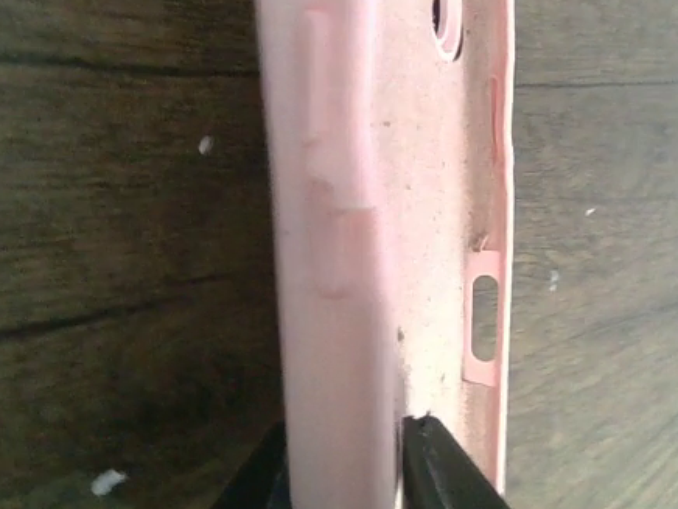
Q1. Depth ordering question: pixel <137, 270> in front of pixel <380, 299> relative to the camera?
A1. Nope

Q2. How far from the camera would you say pixel <202, 399> is? Answer in inches. Tell me briefly.
A2. Its depth is about 3.7 in.

Q3. Estimate the distance from the camera to pixel <164, 193>. Answer in inches. Tell me briefly.
A3. 3.4 in from the camera.

Q4. Who is nearer to the camera, pixel <339, 442> or pixel <672, 284>? Tell me briefly.
A4. Pixel <339, 442> is nearer.

Q5. how far is it pixel <164, 193> to pixel <672, 284>
Answer in inches. Tell me briefly.
A5. Roughly 7.7 in.

Q6. Looking at this photo, what's the depth of pixel <535, 347>? Answer in inches. Tell me briefly.
A6. 6.3 in.

Q7. Estimate the distance that separates pixel <137, 270> and pixel <380, 299>. Answer in inches. Tell me briefly.
A7. I get 1.5 in.

